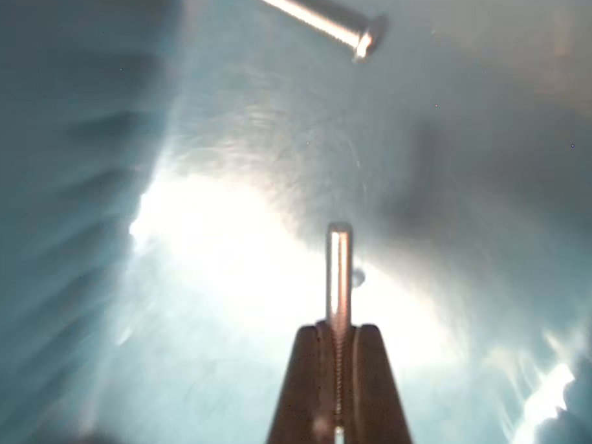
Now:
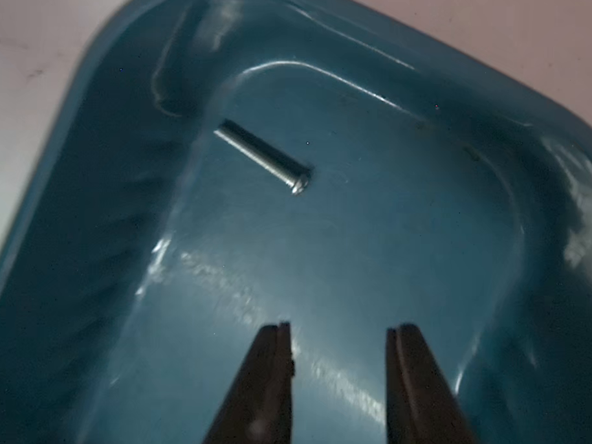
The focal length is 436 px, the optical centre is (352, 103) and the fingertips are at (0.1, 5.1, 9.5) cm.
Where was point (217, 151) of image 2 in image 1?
[229, 7]
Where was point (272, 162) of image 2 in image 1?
[318, 14]
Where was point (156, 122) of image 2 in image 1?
out of view
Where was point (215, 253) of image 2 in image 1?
[242, 164]
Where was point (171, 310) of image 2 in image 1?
[188, 248]
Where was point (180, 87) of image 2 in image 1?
out of view
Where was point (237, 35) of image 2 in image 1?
out of view
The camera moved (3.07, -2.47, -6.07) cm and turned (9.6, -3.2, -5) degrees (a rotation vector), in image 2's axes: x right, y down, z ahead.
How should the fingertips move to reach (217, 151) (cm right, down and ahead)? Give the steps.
Same point in image 1: (229, 7)
Lens distortion: small, but non-square pixels can throw off triangulation
Estimated depth: about 17.9 cm
Right of the camera: about -5.5 cm
Down from the camera: about 1.8 cm
From the fingertips = (right, down, depth) - fingertips = (-5.5, 1.8, 17.9) - (0.1, 5.1, 9.5) = (-5.6, -3.3, 8.4) cm
Would the fingertips close on that exact spot? no
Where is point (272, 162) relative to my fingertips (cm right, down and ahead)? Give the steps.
Same point in image 1: (318, 14)
Lens distortion: small
Corrected for the turn = (318, 14) rotated by (-9.6, 3.2, 5) degrees = (347, 87)
Disparity in x = 347 - 272 = 75 px
Pixels from centre = 347 - 352 = -5 px
Depth = (focal length * move right - pixels from centre * move ahead) / disparity = (436 * 3.07 - (-5) * (-6.07)) / 75 = (1338.52 - 30.35) / 75 = 1308.17 / 75 = 17.4 cm
Right of the camera: about -3.2 cm
Down from the camera: about 2.2 cm
From the fingertips = (right, down, depth) - fingertips = (-3.2, 2.2, 17.4) - (0.1, 5.1, 9.5) = (-3.3, -2.9, 7.9) cm
Would the fingertips close on that exact spot? no
